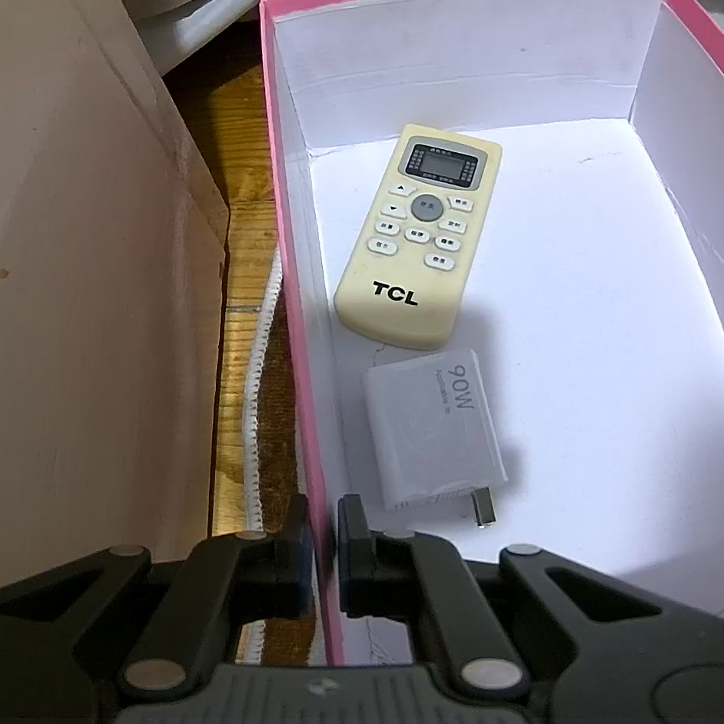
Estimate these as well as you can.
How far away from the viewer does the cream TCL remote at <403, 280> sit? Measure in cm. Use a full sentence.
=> The estimated depth of the cream TCL remote at <403, 280> from the camera is 24.9cm.
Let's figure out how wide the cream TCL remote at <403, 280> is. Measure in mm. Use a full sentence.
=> The true width of the cream TCL remote at <403, 280> is 53mm.
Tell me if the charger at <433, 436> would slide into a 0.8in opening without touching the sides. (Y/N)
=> N
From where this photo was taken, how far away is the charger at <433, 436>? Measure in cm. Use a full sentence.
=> Seen from the camera, the charger at <433, 436> lies at a depth of 21.6cm.
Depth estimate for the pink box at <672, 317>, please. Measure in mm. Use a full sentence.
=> The estimated depth of the pink box at <672, 317> from the camera is 236mm.
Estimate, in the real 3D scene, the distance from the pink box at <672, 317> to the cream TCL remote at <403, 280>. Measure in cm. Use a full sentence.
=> The pink box at <672, 317> and the cream TCL remote at <403, 280> sit about 13.4cm from each other.
